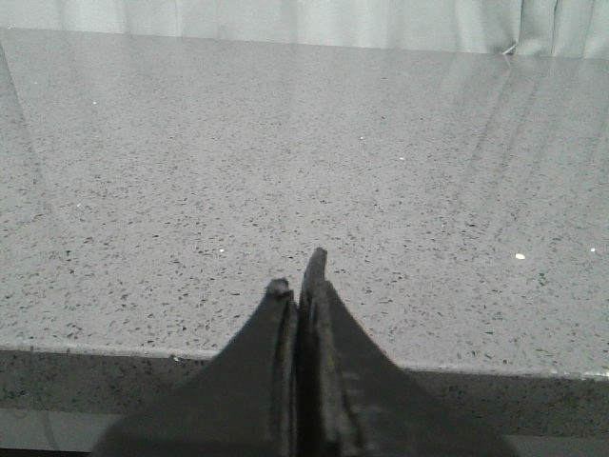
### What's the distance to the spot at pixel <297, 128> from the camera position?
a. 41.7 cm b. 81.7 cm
a.

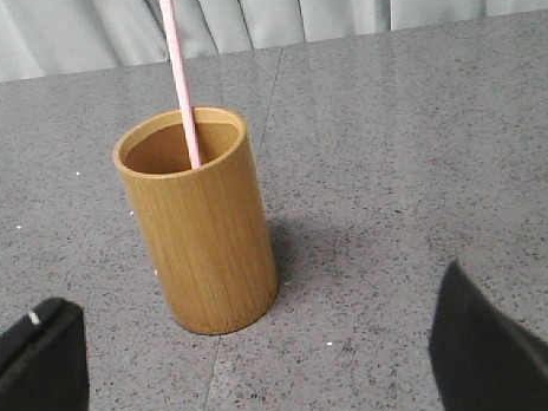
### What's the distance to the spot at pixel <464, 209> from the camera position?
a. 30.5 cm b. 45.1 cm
b.

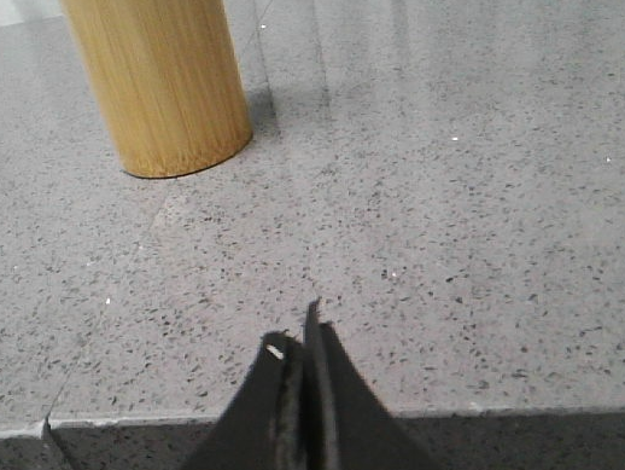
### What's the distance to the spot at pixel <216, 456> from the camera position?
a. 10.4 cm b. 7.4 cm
b.

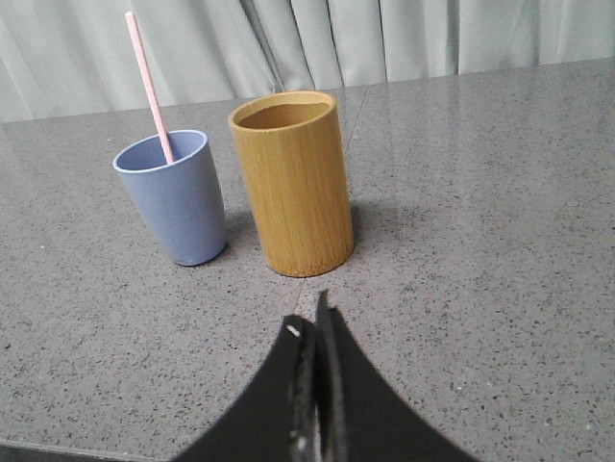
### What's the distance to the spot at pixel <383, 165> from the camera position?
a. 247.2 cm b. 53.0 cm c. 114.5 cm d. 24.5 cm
b.

